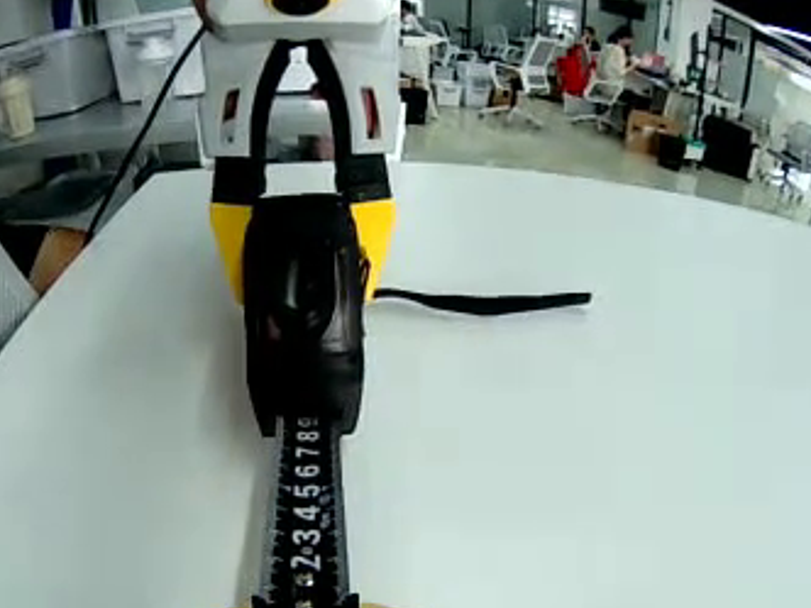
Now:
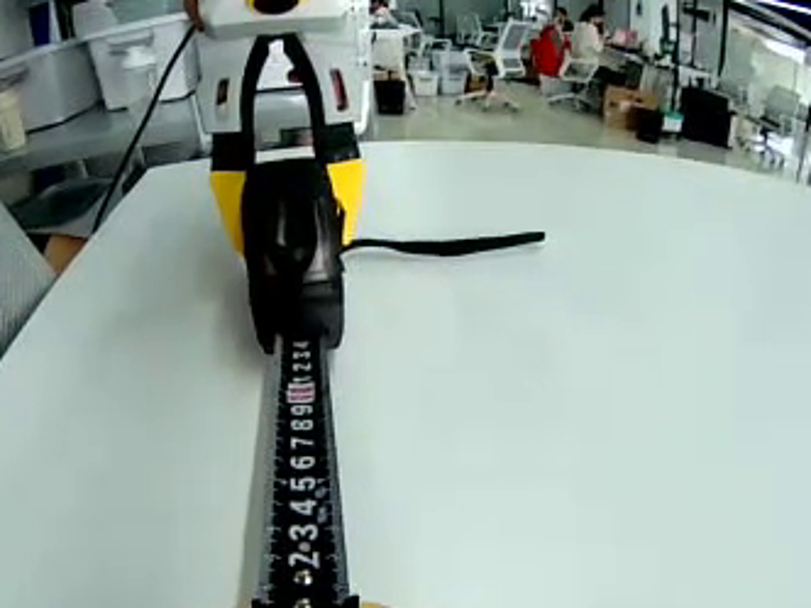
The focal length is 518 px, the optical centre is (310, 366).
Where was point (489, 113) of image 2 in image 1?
[511, 128]
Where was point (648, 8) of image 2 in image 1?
[676, 33]
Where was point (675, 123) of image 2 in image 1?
[697, 151]
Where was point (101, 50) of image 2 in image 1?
[119, 39]
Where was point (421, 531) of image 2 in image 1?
out of view
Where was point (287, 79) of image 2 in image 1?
[308, 90]
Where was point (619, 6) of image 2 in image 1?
[647, 29]
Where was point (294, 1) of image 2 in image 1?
[323, 0]
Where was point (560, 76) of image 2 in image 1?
[584, 96]
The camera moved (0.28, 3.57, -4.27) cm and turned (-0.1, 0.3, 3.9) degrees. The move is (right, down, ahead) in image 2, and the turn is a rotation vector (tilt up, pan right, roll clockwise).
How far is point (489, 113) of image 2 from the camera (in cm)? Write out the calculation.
In image 1: (511, 128)
Lens distortion: too large to triangulate
Estimated depth: about 362.1 cm
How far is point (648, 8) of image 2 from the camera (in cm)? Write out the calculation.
In image 1: (676, 33)
Lens distortion: too large to triangulate
Estimated depth: about 362.1 cm
